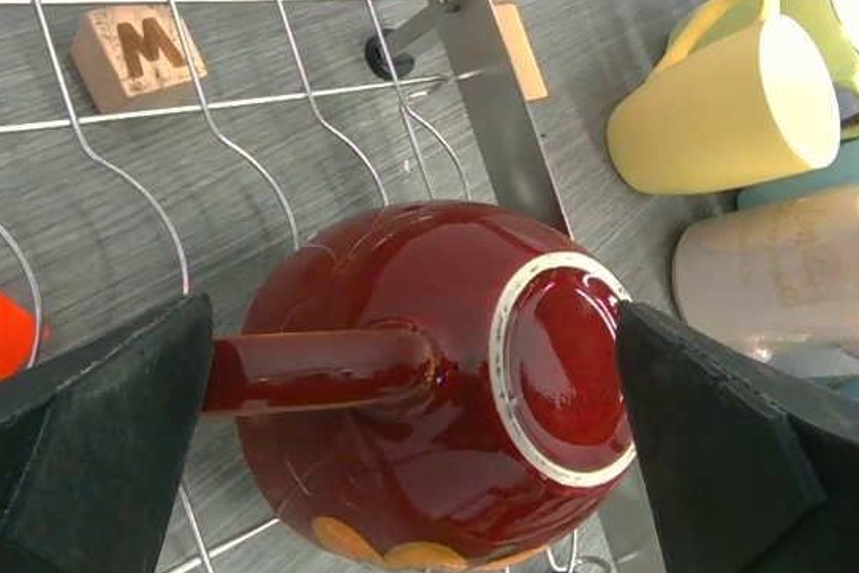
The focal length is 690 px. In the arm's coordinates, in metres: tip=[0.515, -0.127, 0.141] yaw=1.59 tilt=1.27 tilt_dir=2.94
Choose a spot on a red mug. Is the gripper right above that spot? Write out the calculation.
Red mug: at (415, 387)
Going straight down, the gripper lands at: (391, 313)
Offset right in the image ≈ 0.002 m
Offset up in the image ≈ -0.017 m
Image right, in the arm's axes = (cos(yaw), sin(yaw)) = (cos(1.59), sin(1.59)) = (-0.019, 1.000)
Image up, in the arm's axes = (-sin(yaw), cos(yaw)) = (-1.000, -0.019)
Move = offset right × image right + offset up × image up = 0.002 × (-0.019, 1.000) + (-0.017) × (-1.000, -0.019) = (0.017, 0.002) m
New position = tip + move = (0.515, -0.127) + (0.017, 0.002) = (0.532, -0.125) m
Distance to move = √(0.017² + 0.002²) = 0.017 m
Lined up (within 0.02 m)? 0.017 < 0.02, so yes
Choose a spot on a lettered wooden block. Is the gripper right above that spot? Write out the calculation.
Lettered wooden block: at (127, 51)
Going straight down, the gripper lands at: (391, 313)
Offset right in the image ≈ -0.051 m
Offset up in the image ≈ 0.091 m
Image right, in the arm's axes = (cos(yaw), sin(yaw)) = (cos(1.59), sin(1.59)) = (-0.019, 1.000)
Image up, in the arm's axes = (-sin(yaw), cos(yaw)) = (-1.000, -0.019)
Move = offset right × image right + offset up × image up = -0.051 × (-0.019, 1.000) + 0.091 × (-1.000, -0.019) = (-0.090, -0.053) m
New position = tip + move = (0.515, -0.127) + (-0.090, -0.053) = (0.425, -0.180) m
Distance to move = √((-0.090)² + (-0.053)²) = 0.104 m
Lined up (within 0.02 m)? 0.104 ≥ 0.02, so no
